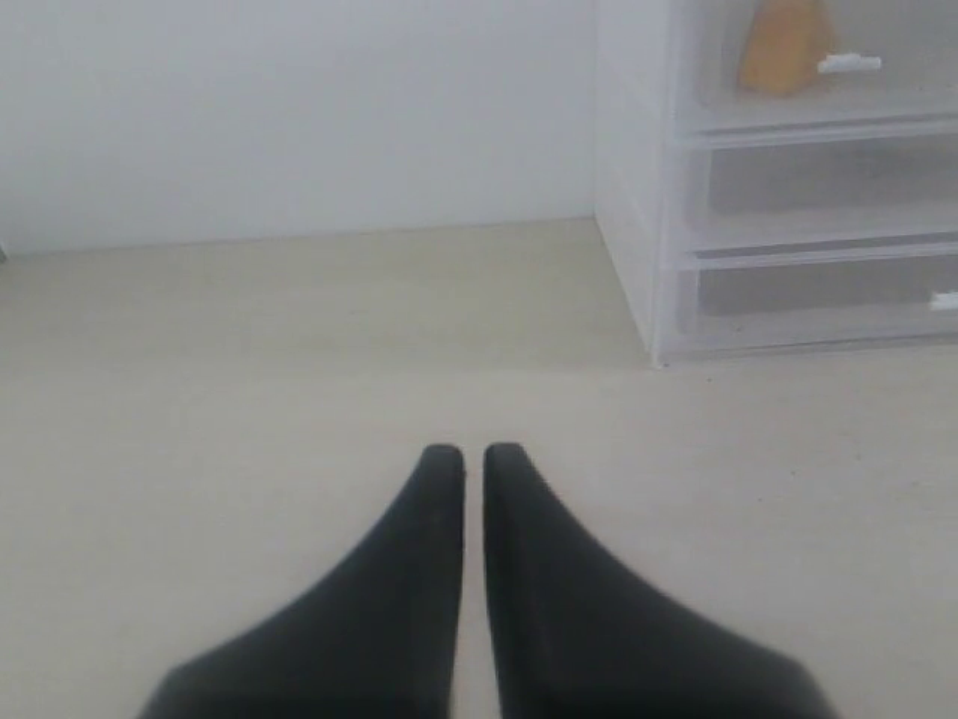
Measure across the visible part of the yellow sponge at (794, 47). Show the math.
Physical size: about 4.5 cm
Edges: (748, 37), (825, 55)
Apparent size = sqrt((825 - 748)^2 + (55 - 37)^2) = 79 px
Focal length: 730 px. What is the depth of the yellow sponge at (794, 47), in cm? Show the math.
Depth = focal length * physical size / apparent size = 730 * 4.5 / 79 = 41.6 cm
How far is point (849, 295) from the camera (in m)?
0.471
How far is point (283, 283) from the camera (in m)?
0.609
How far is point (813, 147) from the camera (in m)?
0.422
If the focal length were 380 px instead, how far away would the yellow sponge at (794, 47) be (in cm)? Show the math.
Depth = focal length * physical size / apparent size = 380 * 4.5 / 79 = 21.6 cm
